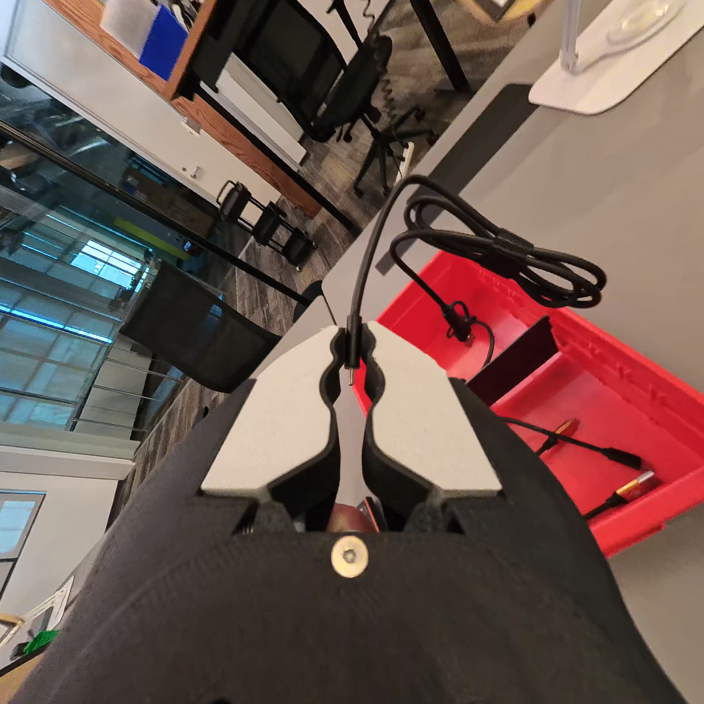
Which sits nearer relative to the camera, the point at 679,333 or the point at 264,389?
the point at 264,389

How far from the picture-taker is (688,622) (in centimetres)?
20.5

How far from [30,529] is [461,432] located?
5280 millimetres

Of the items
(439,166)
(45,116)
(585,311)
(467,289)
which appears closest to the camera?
(585,311)

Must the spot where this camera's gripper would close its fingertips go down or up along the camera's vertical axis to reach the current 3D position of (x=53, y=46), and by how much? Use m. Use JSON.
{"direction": "up", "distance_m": 2.591}

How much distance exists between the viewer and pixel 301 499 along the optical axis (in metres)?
0.070

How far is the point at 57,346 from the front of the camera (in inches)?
185.65

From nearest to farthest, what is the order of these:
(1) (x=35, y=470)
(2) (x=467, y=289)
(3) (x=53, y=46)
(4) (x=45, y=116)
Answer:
(2) (x=467, y=289) → (3) (x=53, y=46) → (4) (x=45, y=116) → (1) (x=35, y=470)

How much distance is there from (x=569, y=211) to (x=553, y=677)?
1.521 ft

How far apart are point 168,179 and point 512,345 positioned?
4936 mm

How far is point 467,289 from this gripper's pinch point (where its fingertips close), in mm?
306

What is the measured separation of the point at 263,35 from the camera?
163.0cm

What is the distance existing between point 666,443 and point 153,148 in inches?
171.22

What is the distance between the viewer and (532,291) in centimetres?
17.7

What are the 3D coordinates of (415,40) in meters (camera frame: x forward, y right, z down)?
(2.590, 0.558, -2.731)

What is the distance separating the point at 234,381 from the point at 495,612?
1.270 meters

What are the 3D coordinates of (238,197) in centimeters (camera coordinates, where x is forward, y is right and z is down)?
(204.8, -78.7, -107.4)

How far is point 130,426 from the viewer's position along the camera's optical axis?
171.85 inches

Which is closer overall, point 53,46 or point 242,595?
point 242,595

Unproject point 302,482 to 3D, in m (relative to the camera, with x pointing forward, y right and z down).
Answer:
(0.067, -0.011, 0.030)

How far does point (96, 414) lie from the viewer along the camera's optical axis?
4161 millimetres

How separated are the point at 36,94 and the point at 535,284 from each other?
5.153 m

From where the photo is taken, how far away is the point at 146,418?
4.528m

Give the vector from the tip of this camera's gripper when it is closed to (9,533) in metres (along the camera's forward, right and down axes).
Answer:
(3.102, -3.760, 2.002)

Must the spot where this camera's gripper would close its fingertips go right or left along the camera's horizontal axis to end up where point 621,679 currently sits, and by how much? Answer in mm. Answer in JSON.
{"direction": "right", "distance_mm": 34}

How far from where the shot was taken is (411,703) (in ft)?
0.118

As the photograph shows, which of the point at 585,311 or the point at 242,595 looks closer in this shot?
the point at 242,595
